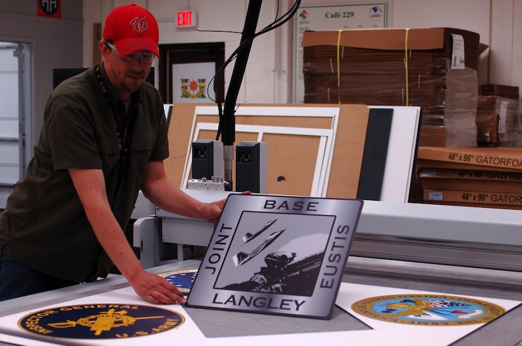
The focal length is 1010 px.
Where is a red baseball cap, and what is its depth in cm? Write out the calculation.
Location: (131, 29)
Opposite edges: (105, 18), (157, 41)
Apparent size = sqrt((157 - 105)^2 + (41 - 18)^2) = 57 px
Real size ≈ 16.3 cm
Distance = focal length * real size / apparent size = 1010 * 16.3 / 57 = 288.8 cm
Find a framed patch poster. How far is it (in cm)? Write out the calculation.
Location: (277, 256)
Opposite edges: (192, 286), (355, 226)
Apparent size = sqrt((355 - 192)^2 + (286 - 226)^2) = 174 px
Real size ≈ 48.1 cm
Distance = focal length * real size / apparent size = 1010 * 48.1 / 174 = 279.2 cm
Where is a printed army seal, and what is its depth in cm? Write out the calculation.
Location: (100, 321)
Opposite edges: (18, 322), (184, 319)
Apparent size = sqrt((184 - 18)^2 + (322 - 319)^2) = 166 px
Real size ≈ 42.5 cm
Distance = focal length * real size / apparent size = 1010 * 42.5 / 166 = 258.6 cm
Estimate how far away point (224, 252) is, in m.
2.88
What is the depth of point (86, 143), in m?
2.86
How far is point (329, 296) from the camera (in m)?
2.66
